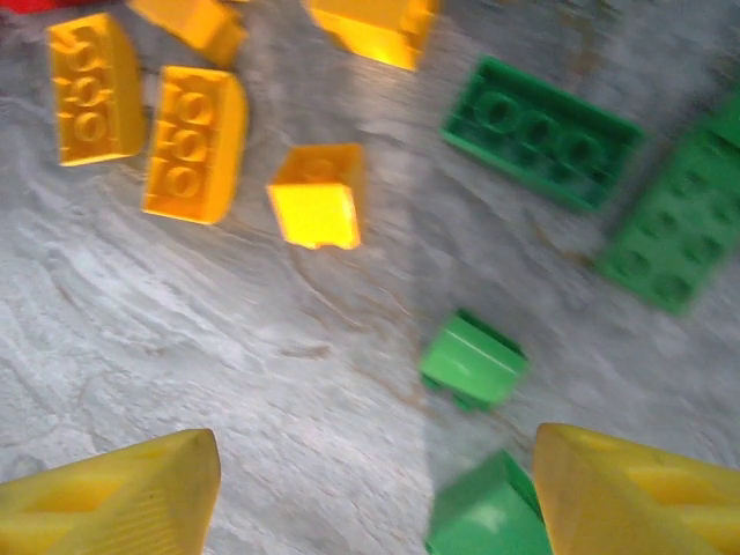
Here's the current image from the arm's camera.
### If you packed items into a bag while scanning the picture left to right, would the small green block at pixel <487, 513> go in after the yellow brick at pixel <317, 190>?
yes

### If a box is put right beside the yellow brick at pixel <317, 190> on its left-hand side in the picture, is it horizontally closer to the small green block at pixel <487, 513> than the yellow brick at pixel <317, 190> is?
no

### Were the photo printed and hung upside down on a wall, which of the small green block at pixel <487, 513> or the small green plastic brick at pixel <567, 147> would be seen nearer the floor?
the small green plastic brick

